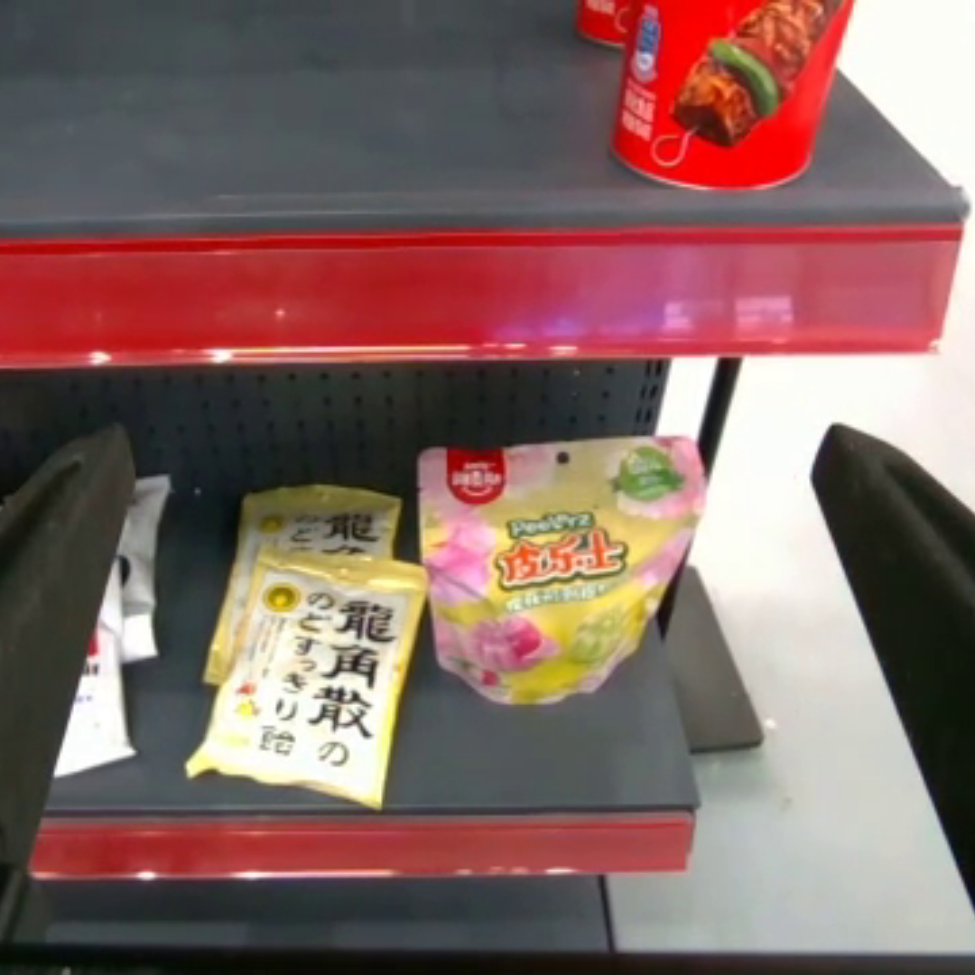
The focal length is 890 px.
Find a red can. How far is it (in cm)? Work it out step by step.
Position in the image: (732, 58)
Edges: (621, 94), (827, 94)
Size in pixels = 827 - 621 = 206 px
True size ≈ 6.1 cm
Distance = focal length * true size / size in pixels = 890 * 6.1 / 206 = 26.4 cm
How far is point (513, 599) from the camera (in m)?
0.566
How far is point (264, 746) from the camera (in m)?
0.585
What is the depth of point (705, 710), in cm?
116.6
